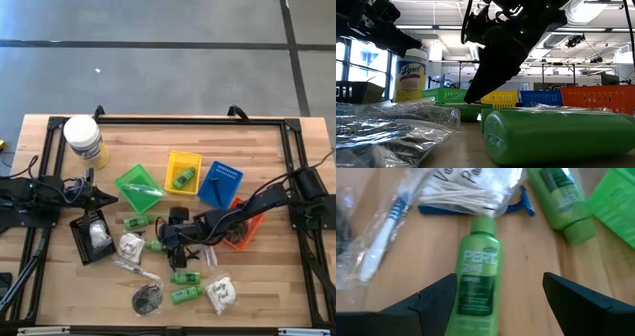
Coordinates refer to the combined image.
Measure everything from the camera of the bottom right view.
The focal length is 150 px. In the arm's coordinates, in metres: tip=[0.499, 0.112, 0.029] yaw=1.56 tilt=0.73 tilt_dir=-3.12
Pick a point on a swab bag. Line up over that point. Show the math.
Swab bag: at (471, 186)
Spot straight below the gripper: (502, 280)
Error right in the picture ≈ -0.027 m
Error up in the picture ≈ 0.088 m
Picture right, in the arm's axes = (cos(yaw), sin(yaw)) = (cos(1.56), sin(1.56)) = (0.011, 1.000)
Picture up, in the arm's axes = (-sin(yaw), cos(yaw)) = (-1.000, 0.011)
Move = error right × picture right + error up × picture up = -0.027 × (0.011, 1.000) + 0.088 × (-1.000, 0.011) = (-0.088, -0.026) m
Goal = tip + move = (0.499, 0.112) + (-0.088, -0.026) = (0.411, 0.086) m
Distance to move = √((-0.088)² + (-0.026)²) = 0.092 m
Already lined up (within 0.02 m)? 0.092 ≥ 0.02, so no
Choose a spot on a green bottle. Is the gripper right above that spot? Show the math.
Green bottle: at (479, 283)
Spot straight below the gripper: (502, 280)
Error right in the picture ≈ -0.018 m
Error up in the picture ≈ -0.003 m
Picture right, in the arm's axes = (cos(yaw), sin(yaw)) = (cos(1.56), sin(1.56)) = (0.011, 1.000)
Picture up, in the arm's axes = (-sin(yaw), cos(yaw)) = (-1.000, 0.011)
Move = error right × picture right + error up × picture up = -0.018 × (0.011, 1.000) + (-0.003) × (-1.000, 0.011) = (0.003, -0.018) m
Goal = tip + move = (0.499, 0.112) + (0.003, -0.018) = (0.502, 0.094) m
Distance to move = √(0.003² + (-0.018)²) = 0.018 m
Lined up (within 0.02 m)? 0.018 < 0.02, so yes
